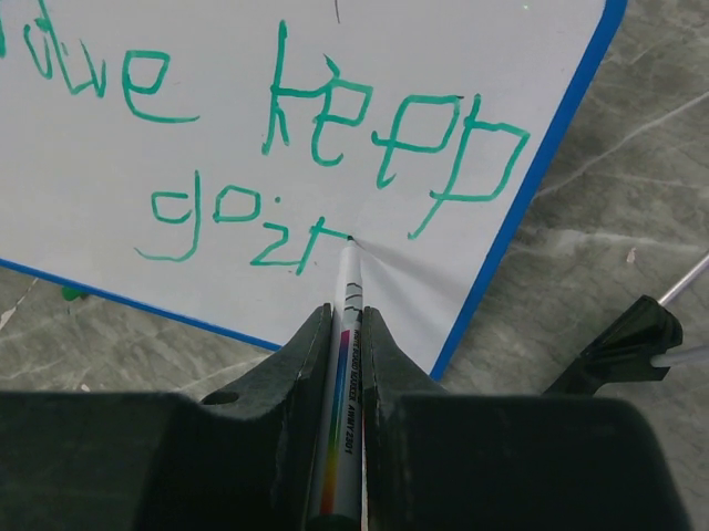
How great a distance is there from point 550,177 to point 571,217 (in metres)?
0.023

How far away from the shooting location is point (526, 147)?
0.502 feet

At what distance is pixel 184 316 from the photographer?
0.245 metres

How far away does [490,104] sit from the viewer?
14.8cm

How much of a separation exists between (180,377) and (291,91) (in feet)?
0.695

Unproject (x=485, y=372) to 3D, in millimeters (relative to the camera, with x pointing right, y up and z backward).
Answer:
(66, -59, -234)

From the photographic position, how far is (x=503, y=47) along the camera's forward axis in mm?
137

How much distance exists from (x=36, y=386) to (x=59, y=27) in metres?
0.275

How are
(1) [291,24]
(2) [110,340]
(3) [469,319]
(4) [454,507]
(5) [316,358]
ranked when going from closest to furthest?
(4) [454,507] < (5) [316,358] < (1) [291,24] < (3) [469,319] < (2) [110,340]

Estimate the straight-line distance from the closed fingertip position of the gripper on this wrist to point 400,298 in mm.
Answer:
59

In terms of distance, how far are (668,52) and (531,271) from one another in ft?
0.394

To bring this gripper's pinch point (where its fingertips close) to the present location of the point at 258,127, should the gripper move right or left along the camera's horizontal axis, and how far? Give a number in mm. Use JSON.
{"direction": "left", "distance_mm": 36}

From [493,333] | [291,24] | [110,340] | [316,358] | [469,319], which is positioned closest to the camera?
[316,358]

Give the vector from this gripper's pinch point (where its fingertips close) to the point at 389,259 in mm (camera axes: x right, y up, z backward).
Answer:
(17, 20, -43)

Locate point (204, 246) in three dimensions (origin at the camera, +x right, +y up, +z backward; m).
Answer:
(-0.077, 0.008, -0.211)

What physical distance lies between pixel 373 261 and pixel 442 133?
0.211 feet

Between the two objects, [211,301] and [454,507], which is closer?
[454,507]

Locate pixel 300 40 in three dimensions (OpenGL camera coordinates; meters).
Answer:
(-0.021, 0.077, -0.149)

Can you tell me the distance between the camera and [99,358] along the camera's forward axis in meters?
0.305

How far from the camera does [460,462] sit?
0.032 meters

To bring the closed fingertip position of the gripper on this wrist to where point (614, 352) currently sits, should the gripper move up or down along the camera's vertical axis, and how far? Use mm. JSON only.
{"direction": "down", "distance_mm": 21}

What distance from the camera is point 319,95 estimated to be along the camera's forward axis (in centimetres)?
15.8

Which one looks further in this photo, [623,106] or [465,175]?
[623,106]

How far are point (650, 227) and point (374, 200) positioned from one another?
0.453 ft

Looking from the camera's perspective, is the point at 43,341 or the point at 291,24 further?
the point at 43,341

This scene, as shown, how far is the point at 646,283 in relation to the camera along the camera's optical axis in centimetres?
21.1

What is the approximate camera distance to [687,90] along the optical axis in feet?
0.660
